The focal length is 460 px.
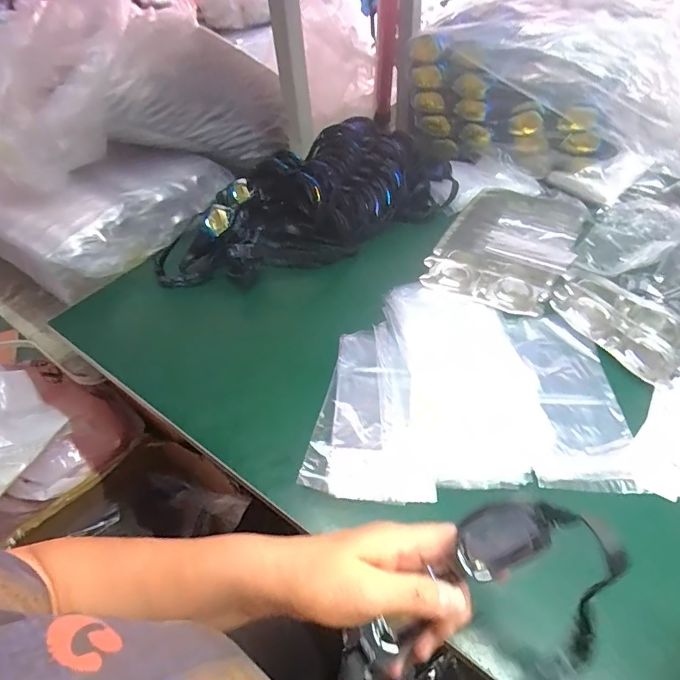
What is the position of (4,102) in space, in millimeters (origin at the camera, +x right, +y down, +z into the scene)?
(-437, -310, 600)

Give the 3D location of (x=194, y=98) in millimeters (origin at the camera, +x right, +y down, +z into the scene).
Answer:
(-216, -360, 685)

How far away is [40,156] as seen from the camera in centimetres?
62.6

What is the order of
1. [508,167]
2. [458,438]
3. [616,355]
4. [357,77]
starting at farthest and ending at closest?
[357,77], [508,167], [616,355], [458,438]

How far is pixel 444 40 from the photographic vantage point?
80.6 centimetres

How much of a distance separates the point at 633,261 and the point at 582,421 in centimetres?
26.5

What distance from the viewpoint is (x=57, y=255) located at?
602mm

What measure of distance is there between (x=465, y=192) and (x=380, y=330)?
33.1 cm

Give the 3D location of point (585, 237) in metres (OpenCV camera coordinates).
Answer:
(0.341, -0.142, 0.640)

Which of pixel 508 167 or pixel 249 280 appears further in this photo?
pixel 508 167

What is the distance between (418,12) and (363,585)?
3.280 feet

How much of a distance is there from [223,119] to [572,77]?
0.561m

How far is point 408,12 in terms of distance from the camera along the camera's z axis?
885mm

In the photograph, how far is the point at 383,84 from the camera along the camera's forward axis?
0.992 metres

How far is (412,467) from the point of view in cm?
43.9

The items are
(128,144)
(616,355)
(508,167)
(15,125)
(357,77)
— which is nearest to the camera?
(616,355)

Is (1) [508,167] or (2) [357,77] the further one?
(2) [357,77]

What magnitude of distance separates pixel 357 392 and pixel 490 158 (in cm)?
52.6

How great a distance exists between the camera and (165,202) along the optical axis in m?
0.702

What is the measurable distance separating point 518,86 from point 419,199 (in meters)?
0.258

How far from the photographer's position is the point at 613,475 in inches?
16.60

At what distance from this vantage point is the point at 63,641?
8.80 inches

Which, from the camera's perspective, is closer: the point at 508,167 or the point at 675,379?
the point at 675,379
